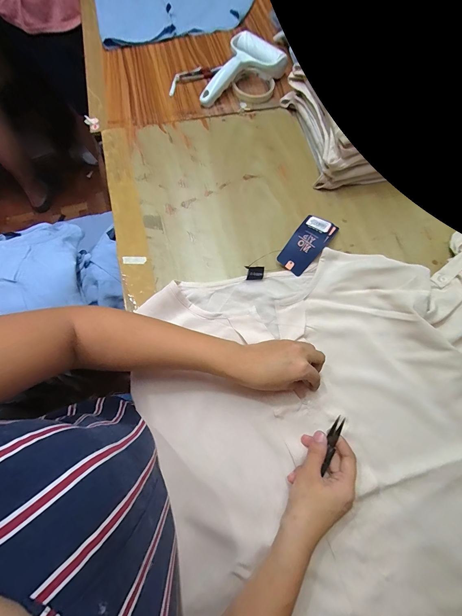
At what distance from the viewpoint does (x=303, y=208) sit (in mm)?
471

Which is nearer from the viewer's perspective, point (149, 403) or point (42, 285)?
point (149, 403)

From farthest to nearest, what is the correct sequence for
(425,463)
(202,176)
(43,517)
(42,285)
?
(202,176) → (42,285) → (425,463) → (43,517)

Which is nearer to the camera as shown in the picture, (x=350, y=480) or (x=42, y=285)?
(x=350, y=480)

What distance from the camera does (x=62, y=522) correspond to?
5.87 inches

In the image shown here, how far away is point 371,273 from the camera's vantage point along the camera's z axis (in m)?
0.413

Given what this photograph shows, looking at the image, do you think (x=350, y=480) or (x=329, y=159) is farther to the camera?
(x=329, y=159)

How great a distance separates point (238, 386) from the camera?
369 mm

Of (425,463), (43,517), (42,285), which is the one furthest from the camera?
(42,285)

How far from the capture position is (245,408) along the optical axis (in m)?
0.364

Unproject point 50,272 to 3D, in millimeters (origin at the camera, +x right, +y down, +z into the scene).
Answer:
(-275, -53, 429)

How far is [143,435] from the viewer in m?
0.302

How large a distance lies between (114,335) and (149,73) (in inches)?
23.47

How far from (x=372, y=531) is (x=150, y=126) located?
691mm

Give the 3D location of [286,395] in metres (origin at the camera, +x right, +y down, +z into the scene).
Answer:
(0.072, 0.114, 0.369)

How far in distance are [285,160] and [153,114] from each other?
0.270 meters

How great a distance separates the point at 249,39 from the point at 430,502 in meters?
0.818

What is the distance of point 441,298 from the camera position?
1.324 feet

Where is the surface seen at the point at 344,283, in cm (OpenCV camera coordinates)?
(16.8, -3.6, 41.8)

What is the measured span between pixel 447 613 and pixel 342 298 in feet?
1.203

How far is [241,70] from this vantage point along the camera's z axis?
564 millimetres

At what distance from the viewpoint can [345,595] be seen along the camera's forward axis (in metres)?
0.306
